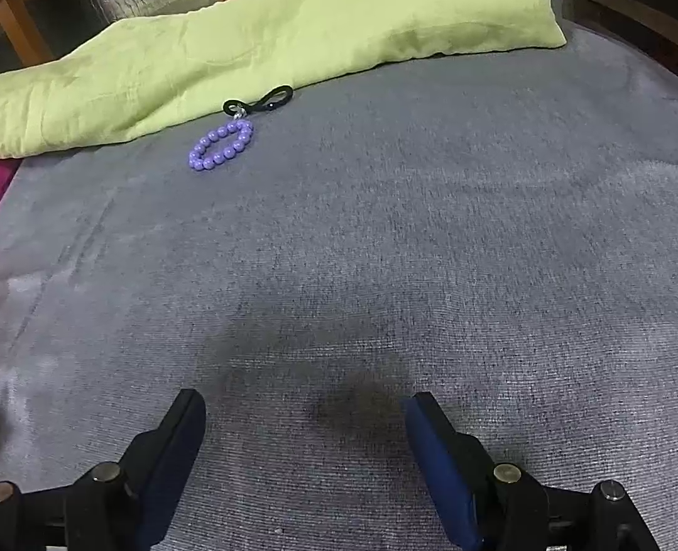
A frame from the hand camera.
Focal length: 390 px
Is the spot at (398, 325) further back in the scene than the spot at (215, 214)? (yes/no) No.
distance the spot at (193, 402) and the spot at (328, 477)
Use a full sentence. The distance of the spot at (193, 402) from the spot at (328, 477) is about 5.7 cm.
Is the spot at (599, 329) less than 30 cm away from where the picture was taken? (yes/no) Yes.
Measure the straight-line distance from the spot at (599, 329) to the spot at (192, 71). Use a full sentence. In the real scene, the spot at (599, 329) and the spot at (192, 71) are separated by 42.4 cm, point to point.
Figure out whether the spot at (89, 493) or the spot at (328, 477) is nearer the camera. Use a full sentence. From the camera's viewpoint, the closer of the spot at (328, 477) and the spot at (89, 493) is the spot at (89, 493).
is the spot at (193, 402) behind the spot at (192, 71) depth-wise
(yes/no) No.
